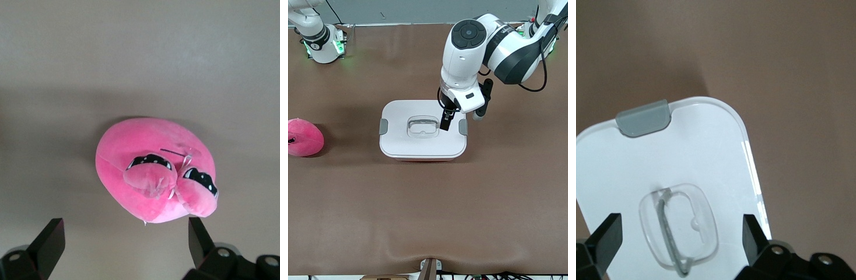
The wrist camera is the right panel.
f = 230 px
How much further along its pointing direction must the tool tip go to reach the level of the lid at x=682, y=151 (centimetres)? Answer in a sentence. Projected onto the approach axis, the distance from the fingertips to the lid at x=682, y=151 comes to 12.4 cm.
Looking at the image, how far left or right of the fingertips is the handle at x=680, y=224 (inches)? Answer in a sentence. The lateral shift required before the jaws line up with the handle at x=680, y=224 is 0.5 in left.
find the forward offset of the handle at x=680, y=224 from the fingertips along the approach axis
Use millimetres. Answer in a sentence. The along-axis distance from the fingertips to the handle at x=680, y=224 works out to 139 mm.
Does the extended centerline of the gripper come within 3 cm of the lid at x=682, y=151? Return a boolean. False
